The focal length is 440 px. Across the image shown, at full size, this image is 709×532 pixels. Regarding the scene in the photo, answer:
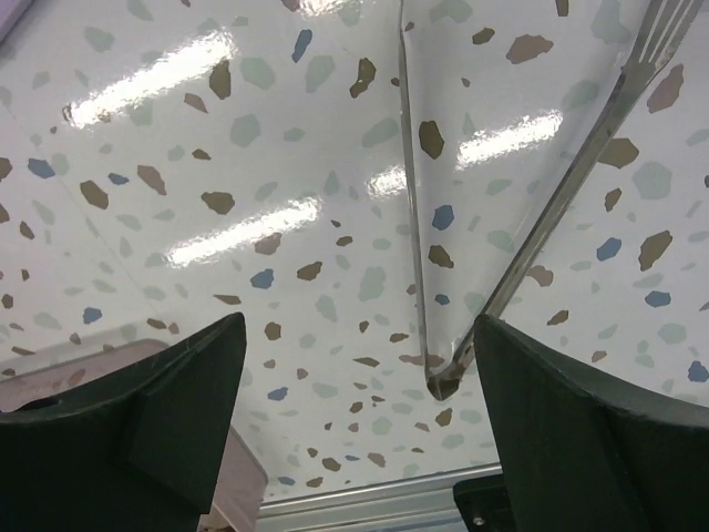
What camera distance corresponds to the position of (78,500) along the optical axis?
0.213 feet

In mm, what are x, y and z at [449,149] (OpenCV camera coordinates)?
(46, -66, 234)

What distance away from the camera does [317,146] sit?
9.41 inches

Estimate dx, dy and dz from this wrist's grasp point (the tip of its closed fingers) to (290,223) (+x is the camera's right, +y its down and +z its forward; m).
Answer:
(-0.042, -0.048, 0.114)

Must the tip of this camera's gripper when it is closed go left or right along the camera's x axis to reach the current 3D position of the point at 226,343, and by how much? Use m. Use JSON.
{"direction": "left", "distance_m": 0.039}

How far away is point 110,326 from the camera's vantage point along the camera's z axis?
314 millimetres

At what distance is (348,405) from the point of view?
336 millimetres

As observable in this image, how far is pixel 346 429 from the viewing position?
350 mm

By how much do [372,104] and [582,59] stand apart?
10.3cm

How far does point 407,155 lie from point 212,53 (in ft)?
0.37

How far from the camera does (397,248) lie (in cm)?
26.6

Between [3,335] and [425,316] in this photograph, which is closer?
[425,316]

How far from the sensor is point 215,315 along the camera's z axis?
0.30 meters

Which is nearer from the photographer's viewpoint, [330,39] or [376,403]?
[330,39]

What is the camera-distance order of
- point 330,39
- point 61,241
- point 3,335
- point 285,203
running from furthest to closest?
point 3,335
point 61,241
point 285,203
point 330,39

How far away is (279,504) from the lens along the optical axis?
408mm

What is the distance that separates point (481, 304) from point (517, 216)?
6.2 centimetres

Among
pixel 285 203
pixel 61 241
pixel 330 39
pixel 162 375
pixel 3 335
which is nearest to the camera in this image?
pixel 162 375

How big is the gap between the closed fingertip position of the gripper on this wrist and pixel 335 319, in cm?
14.8

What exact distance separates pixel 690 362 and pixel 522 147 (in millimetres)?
198

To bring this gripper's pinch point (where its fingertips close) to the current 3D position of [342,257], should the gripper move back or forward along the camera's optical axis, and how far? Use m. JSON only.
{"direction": "forward", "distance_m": 0.123}

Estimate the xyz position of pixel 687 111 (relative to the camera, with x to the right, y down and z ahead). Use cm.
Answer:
(16.2, -8.1, 21.6)

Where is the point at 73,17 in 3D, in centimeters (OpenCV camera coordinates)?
(-14.5, -12.8, 21.5)

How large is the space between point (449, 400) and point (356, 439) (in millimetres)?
86

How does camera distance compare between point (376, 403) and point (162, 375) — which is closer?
point (162, 375)

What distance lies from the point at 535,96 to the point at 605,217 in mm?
82

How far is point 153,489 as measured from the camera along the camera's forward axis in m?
0.09
